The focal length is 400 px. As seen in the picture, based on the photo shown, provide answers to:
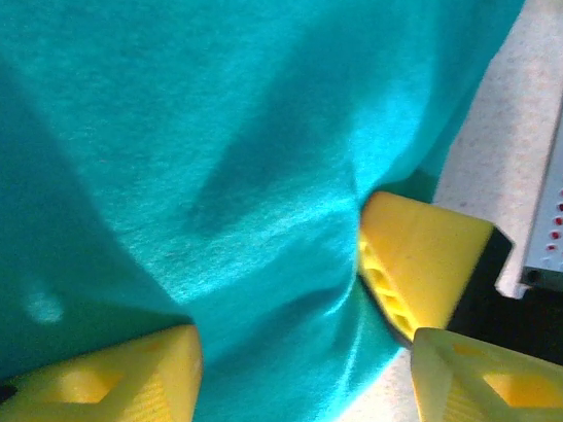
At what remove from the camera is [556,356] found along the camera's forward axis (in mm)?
134

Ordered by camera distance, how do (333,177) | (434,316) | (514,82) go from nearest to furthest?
(333,177)
(434,316)
(514,82)

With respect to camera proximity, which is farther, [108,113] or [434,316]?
[434,316]

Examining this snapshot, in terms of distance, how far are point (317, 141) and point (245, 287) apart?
40 mm

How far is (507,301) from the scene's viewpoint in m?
0.16

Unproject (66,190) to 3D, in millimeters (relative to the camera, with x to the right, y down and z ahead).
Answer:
(-36, -3, 67)

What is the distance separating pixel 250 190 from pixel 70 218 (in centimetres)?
3.6

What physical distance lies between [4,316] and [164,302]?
2.7cm

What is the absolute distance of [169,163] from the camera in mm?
76

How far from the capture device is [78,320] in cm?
7.6

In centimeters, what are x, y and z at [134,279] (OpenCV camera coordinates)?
(-2.9, 1.3, 7.9)

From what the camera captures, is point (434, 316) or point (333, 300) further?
point (434, 316)

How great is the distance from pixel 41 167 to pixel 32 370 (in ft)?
0.12

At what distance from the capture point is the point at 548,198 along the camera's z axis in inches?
15.72

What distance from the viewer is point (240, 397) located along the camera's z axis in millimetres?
110

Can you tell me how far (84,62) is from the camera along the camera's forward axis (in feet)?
0.20

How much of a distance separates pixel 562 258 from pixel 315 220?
15.71 inches

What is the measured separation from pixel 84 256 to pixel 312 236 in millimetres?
55

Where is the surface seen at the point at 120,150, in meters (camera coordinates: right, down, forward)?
(-0.028, -0.010, 0.070)

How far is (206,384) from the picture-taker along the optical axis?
105 millimetres

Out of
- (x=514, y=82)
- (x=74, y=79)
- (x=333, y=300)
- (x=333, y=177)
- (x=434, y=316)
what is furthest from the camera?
(x=514, y=82)

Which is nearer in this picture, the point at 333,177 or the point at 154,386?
the point at 154,386

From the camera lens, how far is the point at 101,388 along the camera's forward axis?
0.07 metres
